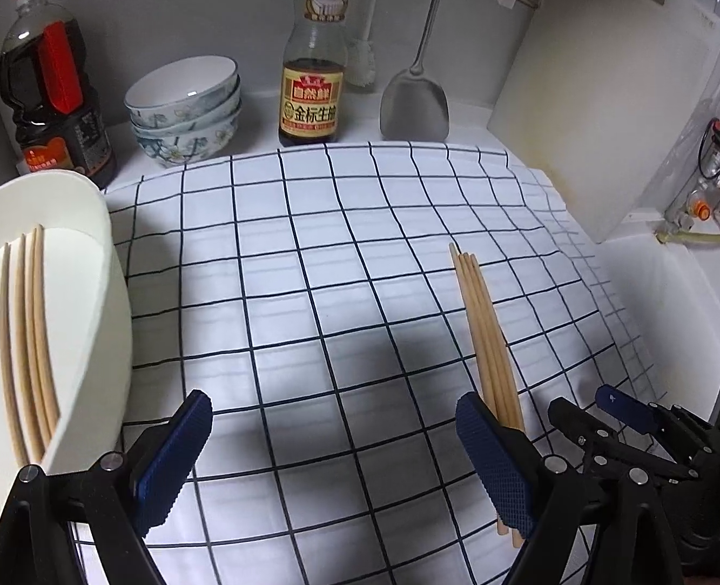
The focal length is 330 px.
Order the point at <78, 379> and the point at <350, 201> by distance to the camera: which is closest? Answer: Comparing how far the point at <78, 379> and the point at <350, 201> are from the camera, the nearer is the point at <78, 379>.
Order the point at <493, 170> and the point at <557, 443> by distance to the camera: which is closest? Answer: Comparing how far the point at <493, 170> and the point at <557, 443> are from the camera, the nearer is the point at <557, 443>.
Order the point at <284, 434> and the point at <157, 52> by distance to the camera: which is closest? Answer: Comparing how far the point at <284, 434> and the point at <157, 52> are from the camera, the nearer is the point at <284, 434>.
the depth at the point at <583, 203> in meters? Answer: From where the picture was taken, the point at <583, 203> is about 0.370 m away.
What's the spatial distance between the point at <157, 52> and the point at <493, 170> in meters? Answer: Going straight from the point at <157, 52> to the point at <493, 170> covers 0.421 m.
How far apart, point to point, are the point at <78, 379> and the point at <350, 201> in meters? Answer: The straight-line distance between the point at <78, 379> and the point at <350, 201> is 0.260 m.
